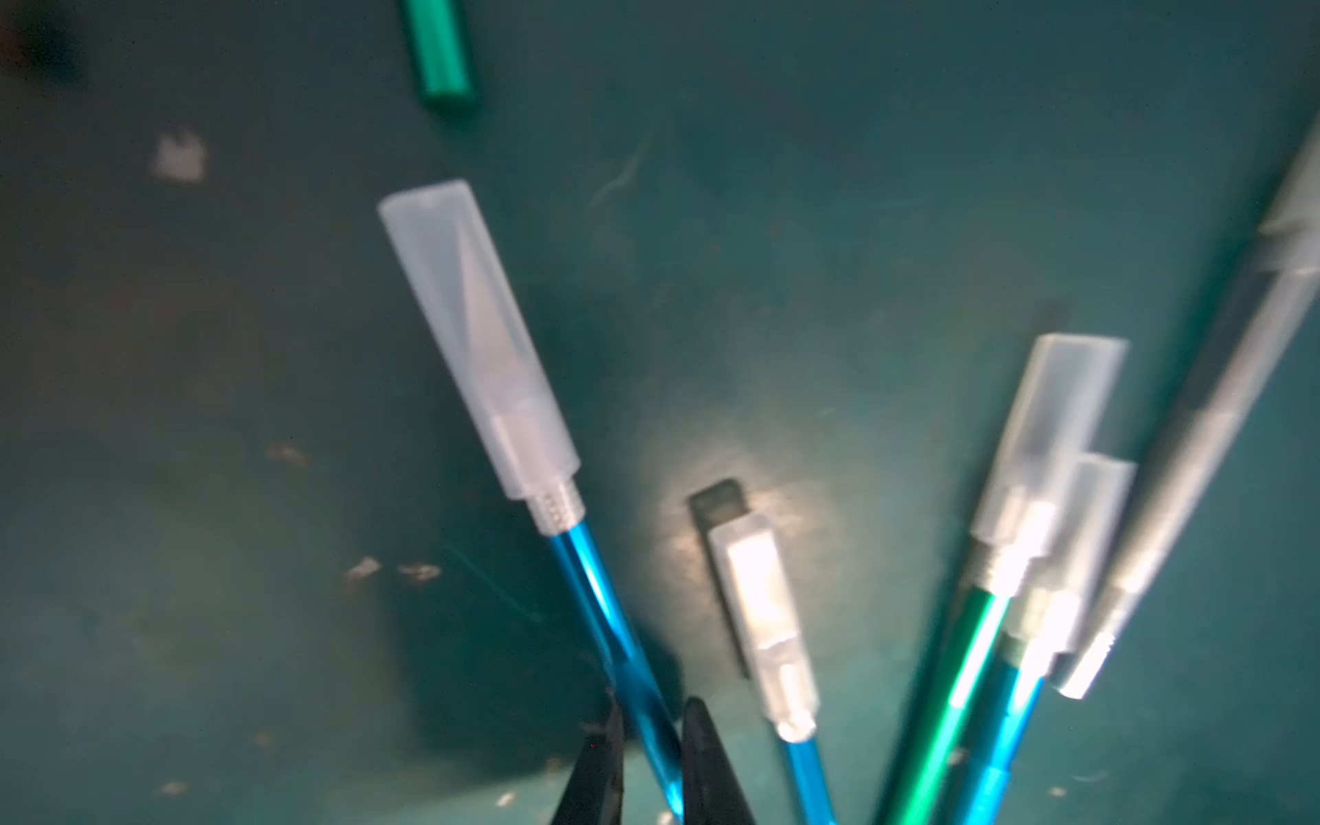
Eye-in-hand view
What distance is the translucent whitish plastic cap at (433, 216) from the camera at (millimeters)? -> I'd say 65 mm.
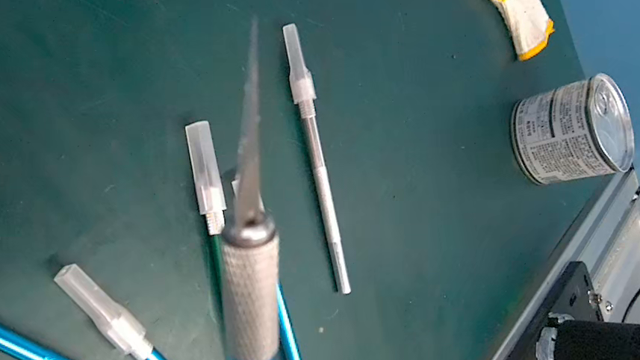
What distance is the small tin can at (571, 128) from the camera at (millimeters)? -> I'd say 384 mm.
